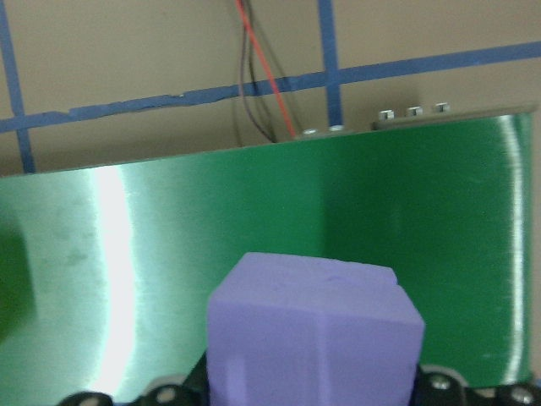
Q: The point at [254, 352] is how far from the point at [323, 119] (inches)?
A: Best guess: 8.0 inches.
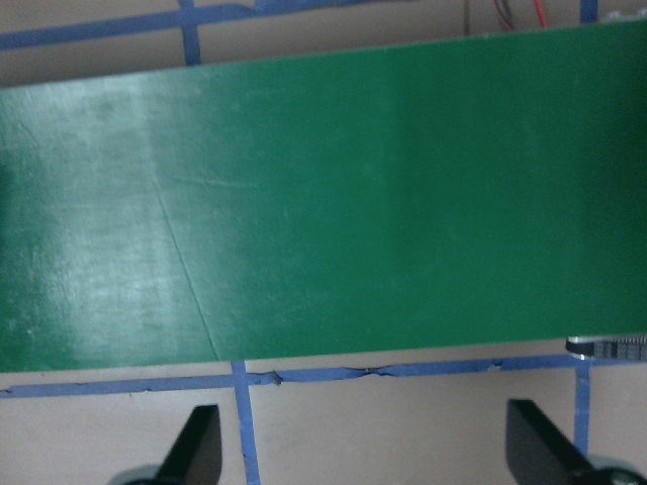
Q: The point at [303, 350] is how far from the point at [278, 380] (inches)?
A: Best guess: 3.3 inches.
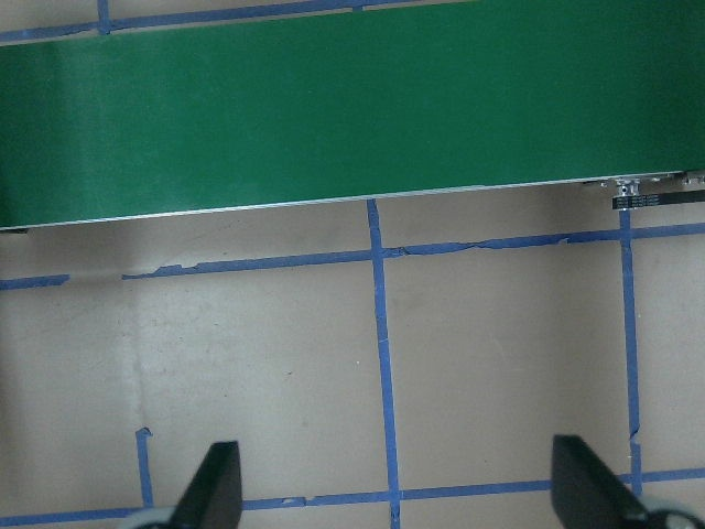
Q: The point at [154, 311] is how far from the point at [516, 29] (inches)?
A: Best guess: 16.2 inches.
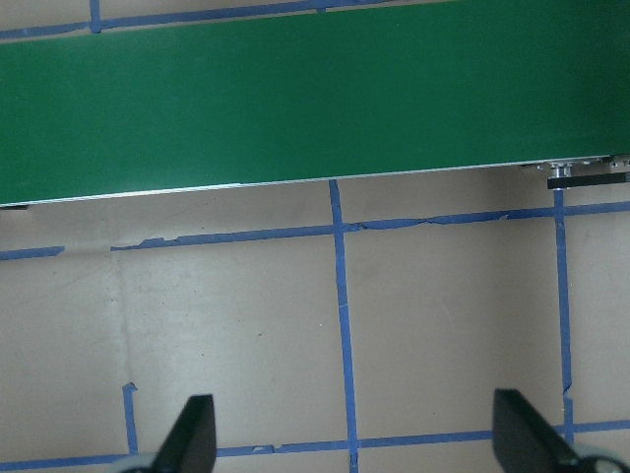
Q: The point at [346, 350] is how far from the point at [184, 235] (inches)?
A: Best guess: 8.6 inches.
